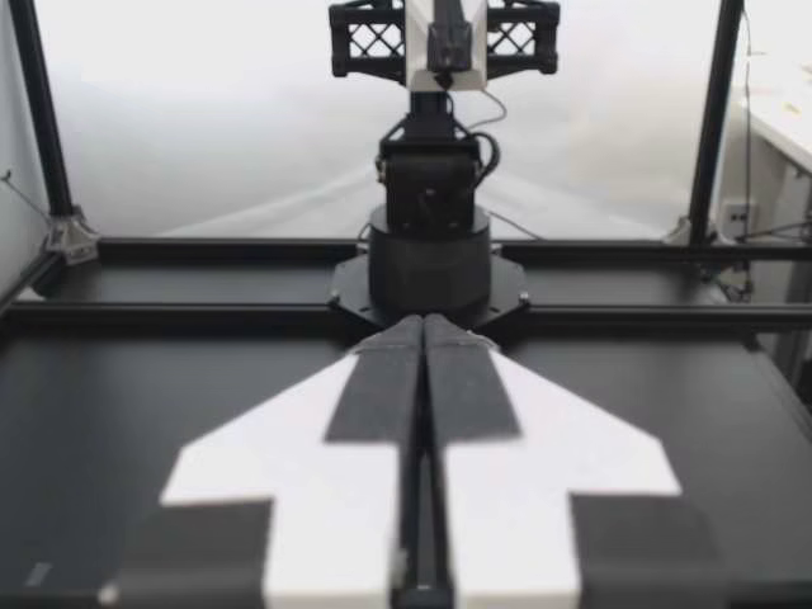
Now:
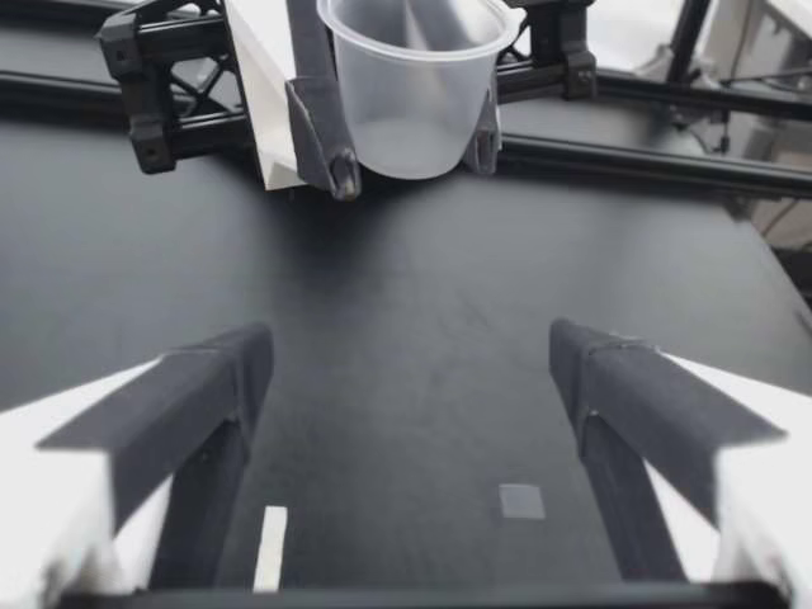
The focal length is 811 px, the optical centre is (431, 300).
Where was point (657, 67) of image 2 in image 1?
[681, 234]
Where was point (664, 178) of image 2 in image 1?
[692, 325]
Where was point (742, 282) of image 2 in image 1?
[756, 402]
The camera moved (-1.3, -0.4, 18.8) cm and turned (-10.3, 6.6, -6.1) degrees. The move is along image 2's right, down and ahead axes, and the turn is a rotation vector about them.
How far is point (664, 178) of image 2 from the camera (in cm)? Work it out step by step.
Same point in image 1: (692, 325)
Lens distortion: small
With the camera's turn undone = (692, 325) rotated by (10.3, -6.6, 6.1) degrees = (597, 202)
Parallax in x = 597 - 664 = -67 px
Pixels from centre = 597 - 431 = 166 px
Depth = (focal length · move right - pixels from centre · move ahead) / parallax = (811 · (-1.3) - 166 · 18.8) / (-67) = (-1054.3 - 3120.8) / (-67) = -4175.1 / (-67) = 62.3 cm
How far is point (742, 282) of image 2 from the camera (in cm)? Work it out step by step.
Same point in image 1: (756, 402)
Lens distortion: small
With the camera's turn undone = (756, 402) rotated by (10.3, -6.6, 6.1) degrees = (645, 282)
Parallax in x = 645 - 742 = -97 px
Pixels from centre = 645 - 431 = 214 px
Depth = (focal length · move right - pixels from centre · move ahead) / parallax = (811 · (-1.3) - 214 · 18.8) / (-97) = (-1054.3 - 4023.2) / (-97) = -5077.5 / (-97) = 52.3 cm
